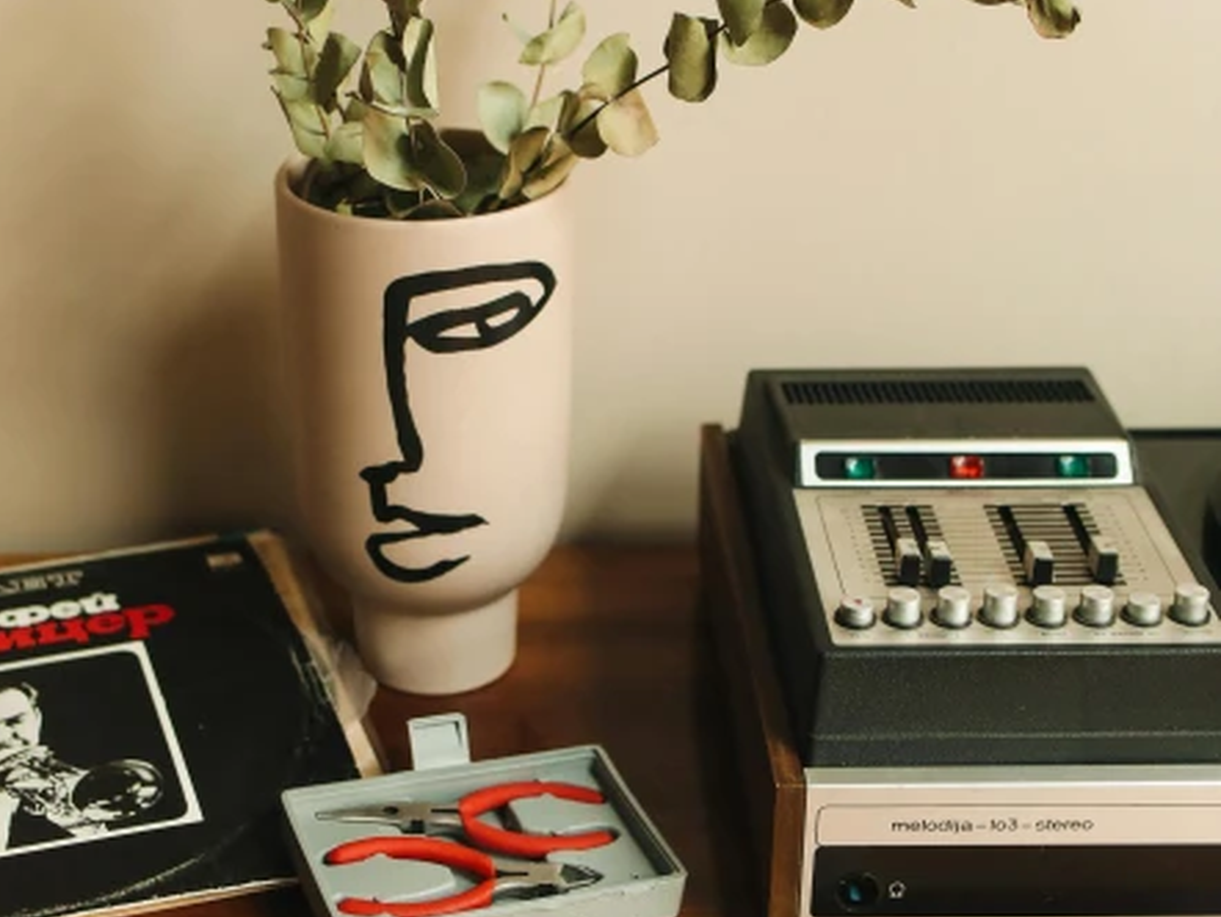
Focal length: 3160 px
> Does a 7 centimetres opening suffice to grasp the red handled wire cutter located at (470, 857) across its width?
Yes.
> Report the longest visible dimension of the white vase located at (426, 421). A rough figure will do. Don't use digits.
Twenty-three centimetres.
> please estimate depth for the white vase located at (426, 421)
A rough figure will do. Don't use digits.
One hundred fifty-five centimetres.
